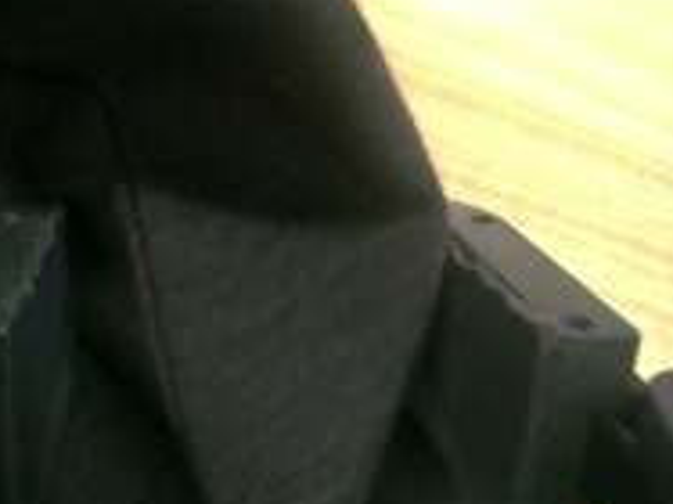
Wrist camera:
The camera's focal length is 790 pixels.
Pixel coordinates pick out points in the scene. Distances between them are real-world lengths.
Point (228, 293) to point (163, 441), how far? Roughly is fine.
2 cm

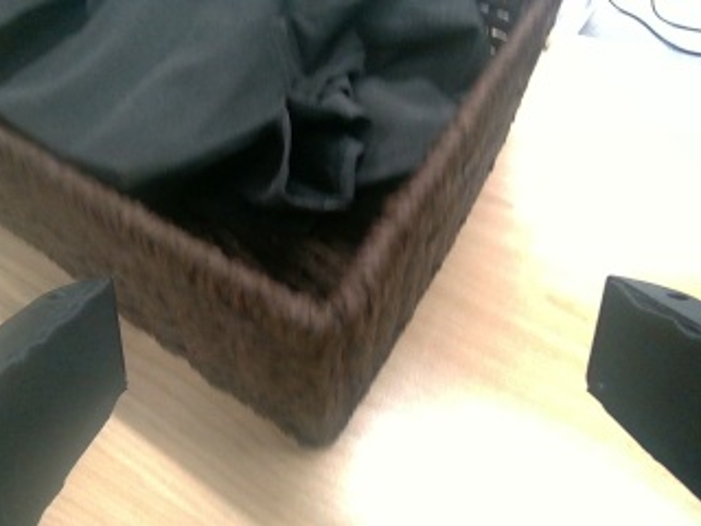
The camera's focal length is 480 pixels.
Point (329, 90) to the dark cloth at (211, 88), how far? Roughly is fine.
7 cm

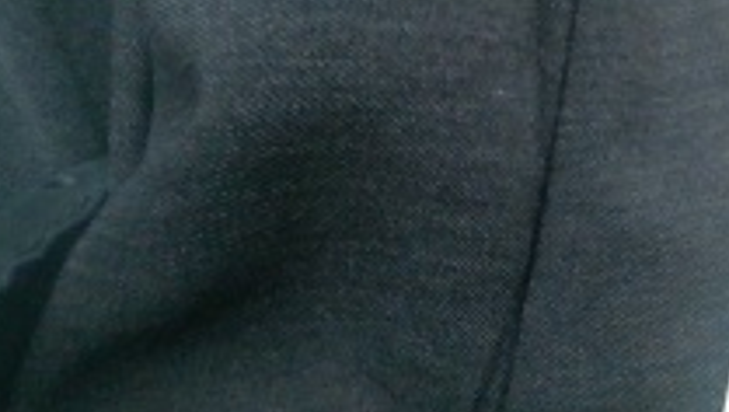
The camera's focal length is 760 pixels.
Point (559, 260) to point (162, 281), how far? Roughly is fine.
4 cm

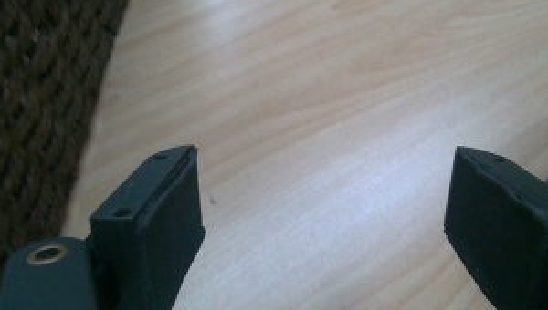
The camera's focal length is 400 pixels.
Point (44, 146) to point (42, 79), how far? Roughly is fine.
3 cm

